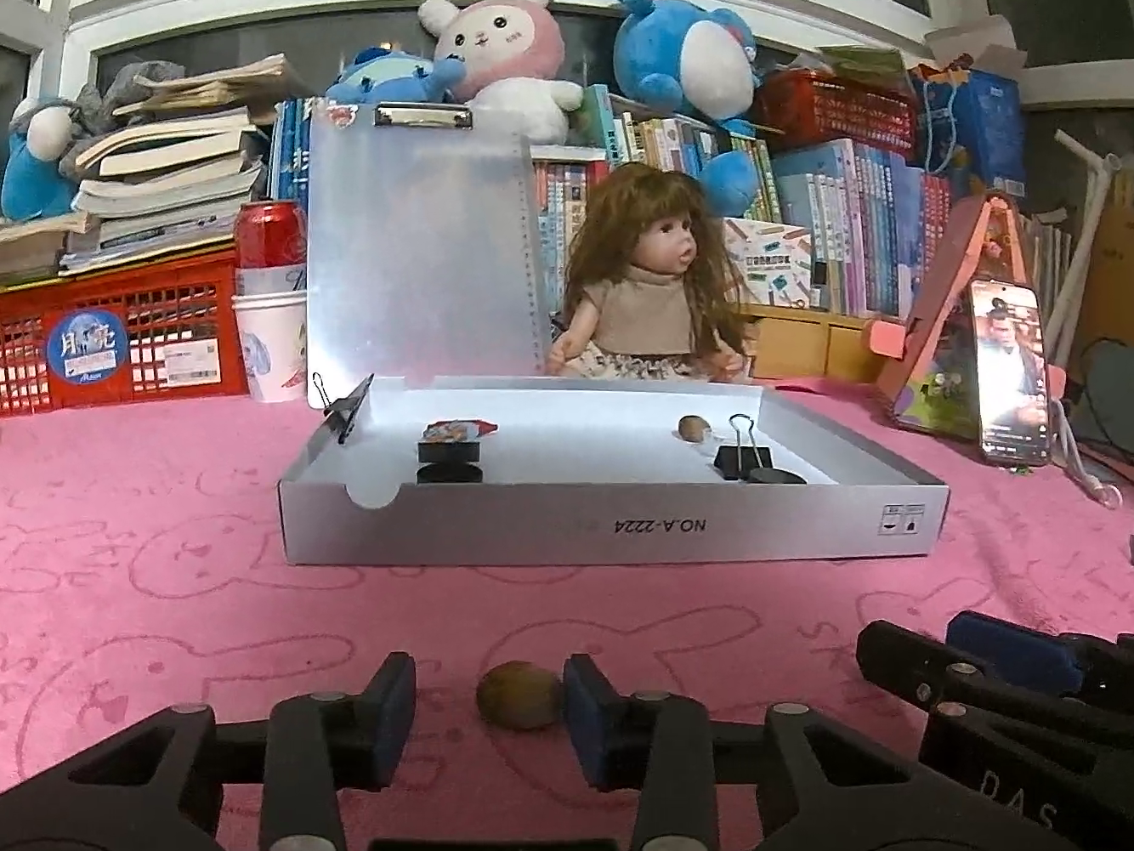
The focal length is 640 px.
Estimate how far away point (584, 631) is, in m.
0.210
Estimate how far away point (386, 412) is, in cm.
45.4
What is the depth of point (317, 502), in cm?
23.7
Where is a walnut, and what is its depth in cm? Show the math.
Pixel: (520, 695)
Edge pixels: (518, 660), (518, 731)
Apparent span = 731 - 660 = 71 px
Actual span ≈ 1.9 cm
Depth = focal length * actual span / apparent span = 640 * 1.9 / 71 = 17.1 cm
